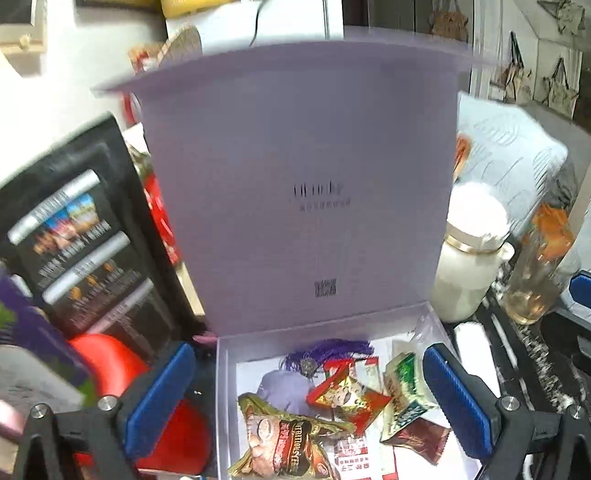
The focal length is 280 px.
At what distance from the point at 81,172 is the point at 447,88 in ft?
0.88

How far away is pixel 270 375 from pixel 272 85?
24.5 cm

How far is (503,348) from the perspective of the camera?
26.0 cm

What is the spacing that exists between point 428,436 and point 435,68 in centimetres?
31.1

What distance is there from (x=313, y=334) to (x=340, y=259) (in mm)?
95

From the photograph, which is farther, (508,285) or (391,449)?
(508,285)

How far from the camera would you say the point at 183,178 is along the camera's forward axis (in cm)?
17.8

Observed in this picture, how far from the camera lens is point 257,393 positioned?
0.24 m

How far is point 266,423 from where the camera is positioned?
0.614 ft

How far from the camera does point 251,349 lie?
0.27 meters

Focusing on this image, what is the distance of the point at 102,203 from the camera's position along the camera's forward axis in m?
0.17

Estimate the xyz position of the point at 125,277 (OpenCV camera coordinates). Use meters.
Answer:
(-0.138, 0.027, 0.195)

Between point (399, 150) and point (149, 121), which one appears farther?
point (399, 150)

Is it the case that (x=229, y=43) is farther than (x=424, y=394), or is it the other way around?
(x=229, y=43)

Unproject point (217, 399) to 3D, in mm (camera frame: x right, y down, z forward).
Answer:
(-70, 137, 208)

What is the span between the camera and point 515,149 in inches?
17.22

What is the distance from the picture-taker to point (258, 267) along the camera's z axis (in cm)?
22.1

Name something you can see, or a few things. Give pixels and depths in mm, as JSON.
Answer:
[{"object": "lilac box", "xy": [225, 410], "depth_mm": 215}, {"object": "red snack packet", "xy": [348, 399], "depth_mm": 209}]
